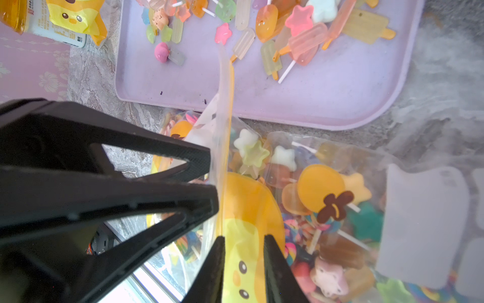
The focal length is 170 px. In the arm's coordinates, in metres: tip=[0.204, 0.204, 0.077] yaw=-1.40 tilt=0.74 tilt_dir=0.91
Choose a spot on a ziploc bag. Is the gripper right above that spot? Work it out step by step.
Ziploc bag: at (243, 204)
Going straight down, the gripper lands at: (259, 231)
Gap right in the image: about -0.012 m
Gap up in the image: about 0.015 m
Image right, in the arm's axes = (cos(yaw), sin(yaw)) = (cos(-1.40), sin(-1.40)) = (0.170, -0.985)
Image up, in the arm's axes = (-sin(yaw), cos(yaw)) = (0.985, 0.170)
Move = gap right * image right + gap up * image up = -0.012 * (0.170, -0.985) + 0.015 * (0.985, 0.170) = (0.013, 0.014) m
Target = tip + move = (0.204, 0.204) + (0.013, 0.014) = (0.217, 0.218) m
Length of the move = sqrt(0.013^2 + 0.014^2) = 0.019 m
Lined up (within 0.02 m)? 0.019 < 0.02, so yes
